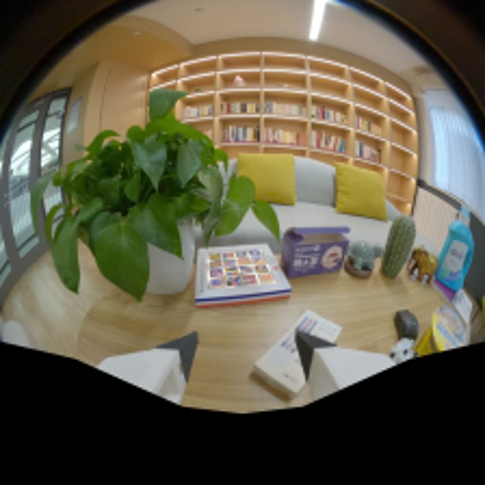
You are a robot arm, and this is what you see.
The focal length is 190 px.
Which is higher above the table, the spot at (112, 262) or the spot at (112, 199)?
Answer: It's the spot at (112, 199).
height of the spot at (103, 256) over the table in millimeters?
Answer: It's 180 millimetres up.
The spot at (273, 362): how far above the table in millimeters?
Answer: It's 26 millimetres up.
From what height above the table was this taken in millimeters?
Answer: The camera is at 272 millimetres.
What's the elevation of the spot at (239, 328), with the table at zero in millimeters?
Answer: It's 0 millimetres up.
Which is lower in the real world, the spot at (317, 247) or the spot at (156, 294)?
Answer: It's the spot at (156, 294).
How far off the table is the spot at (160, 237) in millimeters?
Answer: Its height is 177 millimetres.
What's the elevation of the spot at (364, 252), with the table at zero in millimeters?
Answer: It's 63 millimetres up.
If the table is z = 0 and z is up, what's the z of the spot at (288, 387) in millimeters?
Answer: Its height is 25 millimetres.
